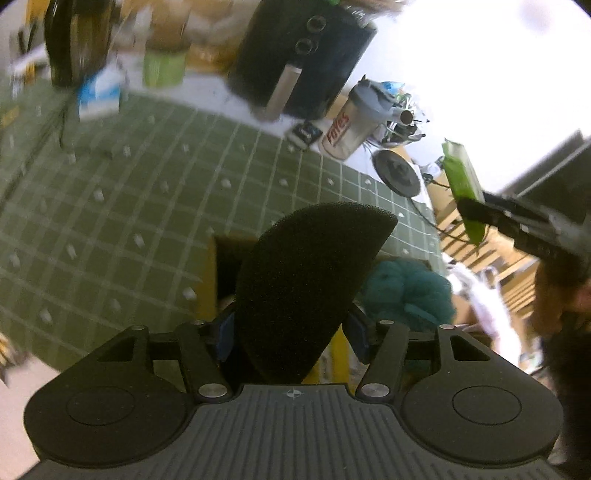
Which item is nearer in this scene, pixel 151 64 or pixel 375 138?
pixel 151 64

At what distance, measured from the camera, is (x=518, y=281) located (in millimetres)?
759

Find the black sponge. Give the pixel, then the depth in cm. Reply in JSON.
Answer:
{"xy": [307, 288], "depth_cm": 11.1}

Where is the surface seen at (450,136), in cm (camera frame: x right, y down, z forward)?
(59.3, -40.9, 85.5)

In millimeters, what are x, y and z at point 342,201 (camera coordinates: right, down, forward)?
(95, -84, 518)

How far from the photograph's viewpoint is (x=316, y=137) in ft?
1.780

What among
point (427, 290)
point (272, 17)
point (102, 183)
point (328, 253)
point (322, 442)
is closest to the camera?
point (322, 442)

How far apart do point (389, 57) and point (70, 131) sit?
2.826ft

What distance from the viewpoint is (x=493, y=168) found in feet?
2.970

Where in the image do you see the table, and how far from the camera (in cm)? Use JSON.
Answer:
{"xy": [111, 207], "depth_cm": 32.9}

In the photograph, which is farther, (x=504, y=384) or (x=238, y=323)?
(x=238, y=323)

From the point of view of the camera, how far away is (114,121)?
38.5 cm

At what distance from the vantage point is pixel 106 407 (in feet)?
0.141

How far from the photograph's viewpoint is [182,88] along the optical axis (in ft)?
1.599

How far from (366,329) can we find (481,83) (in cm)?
99.4

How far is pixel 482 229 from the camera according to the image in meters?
0.202

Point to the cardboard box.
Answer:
(209,273)

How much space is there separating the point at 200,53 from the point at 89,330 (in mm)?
646

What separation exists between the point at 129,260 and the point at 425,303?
13.73 inches

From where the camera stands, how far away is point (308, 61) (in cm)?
43.0
